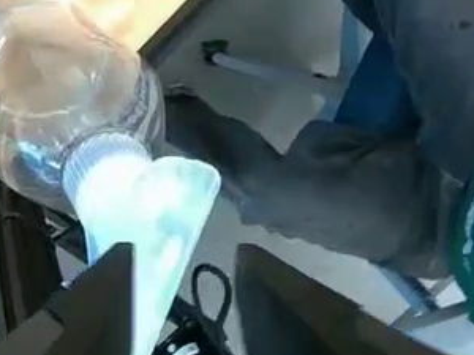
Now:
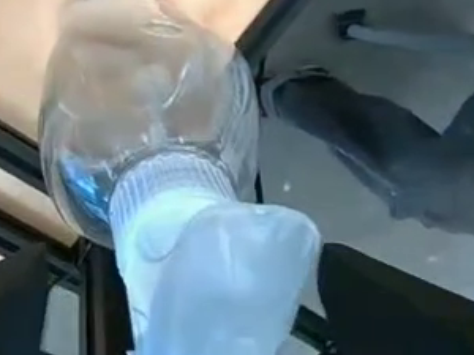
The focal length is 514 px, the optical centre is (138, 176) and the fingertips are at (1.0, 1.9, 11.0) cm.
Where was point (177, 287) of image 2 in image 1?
[130, 218]
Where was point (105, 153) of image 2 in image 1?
[53, 131]
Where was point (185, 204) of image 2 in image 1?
[132, 167]
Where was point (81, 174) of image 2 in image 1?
[37, 150]
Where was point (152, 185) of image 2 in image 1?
[99, 154]
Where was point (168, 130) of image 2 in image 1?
[103, 116]
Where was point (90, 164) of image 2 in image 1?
[42, 139]
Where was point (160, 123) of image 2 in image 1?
[96, 111]
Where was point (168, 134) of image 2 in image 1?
[103, 120]
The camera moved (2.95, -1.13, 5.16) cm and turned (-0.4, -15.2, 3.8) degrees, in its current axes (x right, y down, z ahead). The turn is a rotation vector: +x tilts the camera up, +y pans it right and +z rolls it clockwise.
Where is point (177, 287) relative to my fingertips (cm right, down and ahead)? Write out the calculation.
Same point in image 1: (130, 218)
Lens distortion: small
With the camera's turn undone = (130, 218) rotated by (0.4, 15.2, -3.8) degrees = (272, 211)
Disparity in x = 272 − 177 = 95 px
Pixels from centre = 272 − 138 = 134 px
Depth = (focal length × move right − pixels from centre × move ahead) / disparity = (514 × 2.95 − 134 × 5.16) / 95 = (1516.3 − 691.44) / 95 = 824.86 / 95 = 8.7 cm
Right of the camera = (x − centre x) × depth / focal length = (177 − 138) × 8.7 / 514 = 0.7 cm
Down from the camera = (y − centre y) × depth / focal length = (287 − 176) × 8.7 / 514 = 1.9 cm
Offset = (right, down, depth) − fingertips = (0.7, 1.9, 8.7) − (1.0, 1.9, 11.0) = (-0.3, 0.0, -2.3) cm
Would closing now pinch that exact spot? yes
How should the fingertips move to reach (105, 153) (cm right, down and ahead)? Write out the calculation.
Same point in image 1: (53, 131)
Lens distortion: small
With the camera's turn undone = (53, 131) rotated by (0.4, 15.2, -3.8) degrees = (187, 129)
Disparity in x = 187 − 105 = 82 px
Pixels from centre = 187 − 138 = 49 px
Depth = (focal length × move right − pixels from centre × move ahead) / disparity = (514 × 2.95 − 49 × 5.16) / 82 = (1516.3 − 252.84) / 82 = 1263.46 / 82 = 15.4 cm
Right of the camera = (x − centre x) × depth / focal length = (105 − 138) × 15.4 / 514 = -1.0 cm
Down from the camera = (y − centre y) × depth / focal length = (153 − 176) × 15.4 / 514 = -0.7 cm
Offset = (right, down, depth) − fingertips = (-1.0, -0.7, 15.4) − (1.0, 1.9, 11.0) = (-2.0, -2.6, 4.4) cm
Would closing now pinch that exact spot? no
